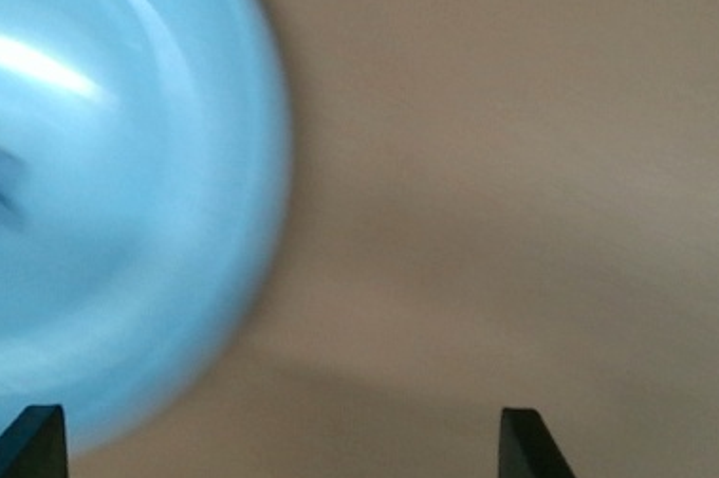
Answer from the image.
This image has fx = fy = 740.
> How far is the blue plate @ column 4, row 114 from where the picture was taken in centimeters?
23.2 centimetres.
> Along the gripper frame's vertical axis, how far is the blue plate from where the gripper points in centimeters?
Up by 7.4 centimetres.
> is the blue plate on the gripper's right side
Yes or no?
No.
